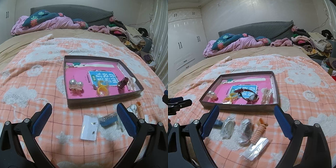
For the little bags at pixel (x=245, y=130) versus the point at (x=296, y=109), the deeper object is the point at (x=296, y=109).
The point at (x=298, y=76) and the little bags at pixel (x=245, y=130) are 38.5 cm apart.
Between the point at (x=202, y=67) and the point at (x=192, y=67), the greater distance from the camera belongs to the point at (x=192, y=67).
